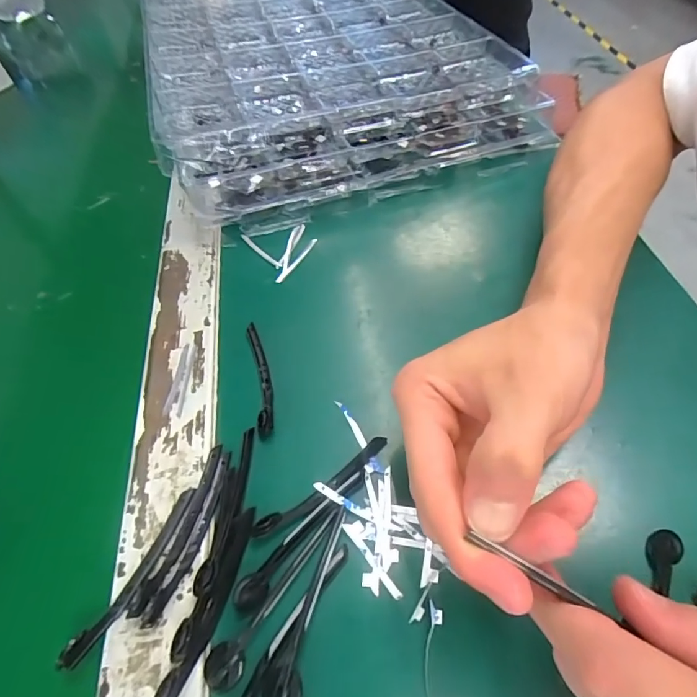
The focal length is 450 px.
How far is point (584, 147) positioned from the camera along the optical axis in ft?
0.88

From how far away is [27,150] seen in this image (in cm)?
78.9

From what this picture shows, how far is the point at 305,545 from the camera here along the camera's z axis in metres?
0.21

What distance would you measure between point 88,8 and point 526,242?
848 millimetres

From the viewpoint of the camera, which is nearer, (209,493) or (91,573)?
(209,493)

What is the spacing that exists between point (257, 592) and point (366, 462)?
0.07 metres

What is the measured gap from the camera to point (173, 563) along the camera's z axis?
0.21m

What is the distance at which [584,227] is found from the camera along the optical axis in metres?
0.23

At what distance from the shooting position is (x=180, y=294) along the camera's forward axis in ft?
0.99

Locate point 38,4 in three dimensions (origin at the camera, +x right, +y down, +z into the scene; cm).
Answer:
(-46.1, -52.0, 65.9)

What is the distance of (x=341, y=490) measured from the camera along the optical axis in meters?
0.22

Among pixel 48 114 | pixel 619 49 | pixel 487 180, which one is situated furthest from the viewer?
pixel 619 49

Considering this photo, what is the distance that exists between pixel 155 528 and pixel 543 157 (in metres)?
0.38

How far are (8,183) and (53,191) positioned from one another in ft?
0.21

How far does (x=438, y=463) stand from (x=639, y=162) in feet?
0.79

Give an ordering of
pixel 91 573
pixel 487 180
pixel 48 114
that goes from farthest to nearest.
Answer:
pixel 91 573
pixel 48 114
pixel 487 180

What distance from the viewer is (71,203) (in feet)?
2.91

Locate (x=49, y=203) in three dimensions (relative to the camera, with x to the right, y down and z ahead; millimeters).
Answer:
(-558, -283, 874)

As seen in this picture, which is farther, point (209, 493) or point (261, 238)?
point (261, 238)

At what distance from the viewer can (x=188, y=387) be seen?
26.5 centimetres

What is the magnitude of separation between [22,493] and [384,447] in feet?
3.12

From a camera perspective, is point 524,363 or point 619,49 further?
point 619,49

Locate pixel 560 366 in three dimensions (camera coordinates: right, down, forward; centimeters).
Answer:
(8.2, 0.6, 16.7)
